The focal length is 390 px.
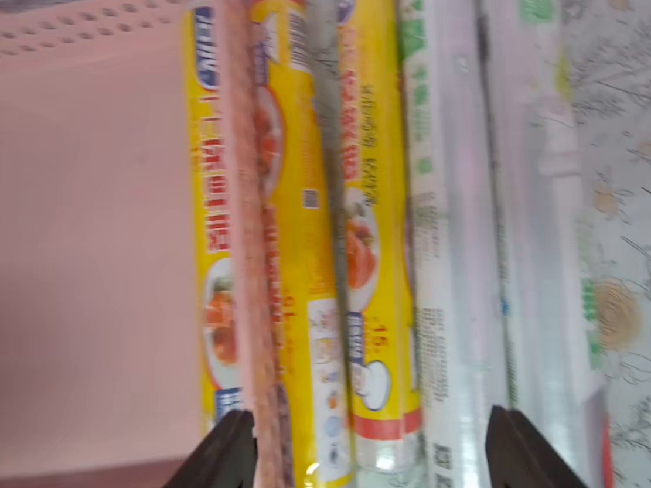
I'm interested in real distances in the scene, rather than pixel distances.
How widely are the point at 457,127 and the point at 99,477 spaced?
31.5cm

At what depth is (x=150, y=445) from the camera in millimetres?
285

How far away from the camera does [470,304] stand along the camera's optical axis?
217 millimetres

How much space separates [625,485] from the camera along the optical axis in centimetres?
22.7

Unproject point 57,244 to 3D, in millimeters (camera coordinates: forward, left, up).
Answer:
(312, 193, 2)

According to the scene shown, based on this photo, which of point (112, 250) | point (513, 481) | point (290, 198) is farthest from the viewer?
point (112, 250)

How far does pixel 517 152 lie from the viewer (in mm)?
219

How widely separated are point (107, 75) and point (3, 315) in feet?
0.591

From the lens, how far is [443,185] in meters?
0.223

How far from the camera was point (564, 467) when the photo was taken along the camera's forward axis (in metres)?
0.072

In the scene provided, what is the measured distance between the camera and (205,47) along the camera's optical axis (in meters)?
0.250

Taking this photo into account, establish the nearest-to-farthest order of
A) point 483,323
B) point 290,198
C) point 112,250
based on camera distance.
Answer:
point 483,323
point 290,198
point 112,250

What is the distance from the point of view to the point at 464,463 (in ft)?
0.683

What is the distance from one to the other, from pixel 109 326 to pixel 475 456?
25.1 centimetres

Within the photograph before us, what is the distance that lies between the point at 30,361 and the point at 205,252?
0.166 meters

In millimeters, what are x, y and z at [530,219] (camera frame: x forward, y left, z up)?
(218, -120, 13)

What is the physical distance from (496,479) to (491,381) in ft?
0.447

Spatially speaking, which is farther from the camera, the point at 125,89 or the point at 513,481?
the point at 125,89

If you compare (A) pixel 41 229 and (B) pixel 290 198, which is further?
(A) pixel 41 229

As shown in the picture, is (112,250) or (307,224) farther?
(112,250)

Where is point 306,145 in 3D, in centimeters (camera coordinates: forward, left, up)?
(24.1, 1.1, 5.7)

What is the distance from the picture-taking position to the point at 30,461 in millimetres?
302

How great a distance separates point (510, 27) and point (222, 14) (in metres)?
0.168
